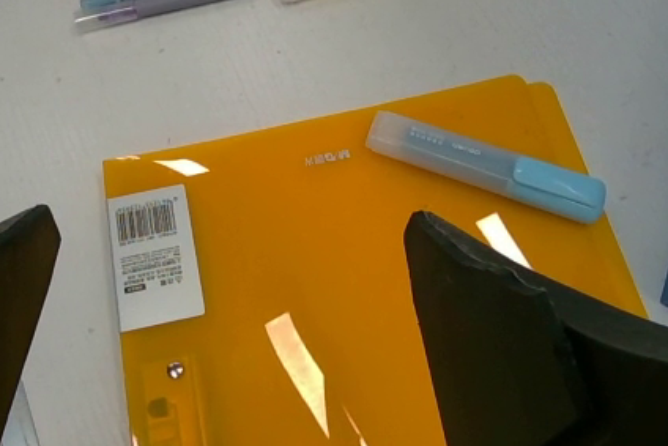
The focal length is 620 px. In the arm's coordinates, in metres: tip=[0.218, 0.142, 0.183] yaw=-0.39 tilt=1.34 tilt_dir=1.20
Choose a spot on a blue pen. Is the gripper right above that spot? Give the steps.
Blue pen: pixel (484, 164)
Going straight down, the gripper lands at: (276, 337)
Error right in the image ≈ 0.105 m
Error up in the image ≈ 0.080 m
Image right, in the arm's axes = (cos(yaw), sin(yaw)) = (cos(-0.39), sin(-0.39)) = (0.925, -0.380)
Image up, in the arm's axes = (-sin(yaw), cos(yaw)) = (0.380, 0.925)
Move = error right × image right + error up × image up = 0.105 × (0.925, -0.380) + 0.080 × (0.380, 0.925) = (0.128, 0.034) m
Goal = tip + move = (0.218, 0.142) + (0.128, 0.034) = (0.346, 0.176) m
Length of the move = √(0.128² + 0.034²) = 0.132 m
Lined up (within 0.02 m)? 0.132 ≥ 0.02, so no
